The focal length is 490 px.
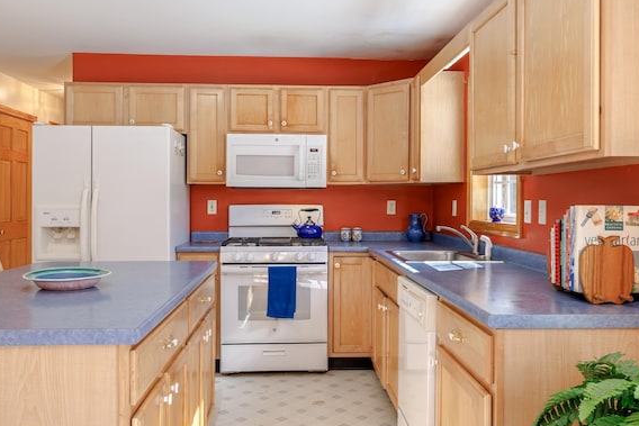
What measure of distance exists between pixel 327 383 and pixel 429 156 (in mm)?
1696

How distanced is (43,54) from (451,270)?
378cm

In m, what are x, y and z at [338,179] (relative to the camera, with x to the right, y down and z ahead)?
(0.14, -0.26, 3.82)

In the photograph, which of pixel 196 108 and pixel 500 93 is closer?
pixel 500 93

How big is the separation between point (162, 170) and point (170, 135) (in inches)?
9.6

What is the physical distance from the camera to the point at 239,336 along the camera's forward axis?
11.4 feet

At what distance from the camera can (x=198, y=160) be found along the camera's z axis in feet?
12.3

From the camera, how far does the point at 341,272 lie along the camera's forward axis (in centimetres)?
356

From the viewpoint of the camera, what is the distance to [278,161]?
146 inches

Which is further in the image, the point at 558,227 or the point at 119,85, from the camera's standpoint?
the point at 119,85

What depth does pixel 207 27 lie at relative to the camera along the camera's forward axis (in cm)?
339

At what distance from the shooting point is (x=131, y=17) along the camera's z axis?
3.23m

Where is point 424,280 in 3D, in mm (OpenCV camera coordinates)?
(442, 283, 2074)

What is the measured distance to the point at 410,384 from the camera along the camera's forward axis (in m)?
2.29

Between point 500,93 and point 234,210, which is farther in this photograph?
point 234,210

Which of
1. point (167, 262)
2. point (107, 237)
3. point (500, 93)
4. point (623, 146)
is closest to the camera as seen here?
point (623, 146)

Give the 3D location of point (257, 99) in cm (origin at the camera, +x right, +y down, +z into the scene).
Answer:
(-47, -86, 375)

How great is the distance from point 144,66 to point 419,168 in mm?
2352

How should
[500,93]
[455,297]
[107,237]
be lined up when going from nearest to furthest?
[455,297] → [500,93] → [107,237]

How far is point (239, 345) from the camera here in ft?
11.4

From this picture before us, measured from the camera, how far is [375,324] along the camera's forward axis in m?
3.33

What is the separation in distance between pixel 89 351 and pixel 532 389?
1209mm

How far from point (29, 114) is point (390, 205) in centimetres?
412
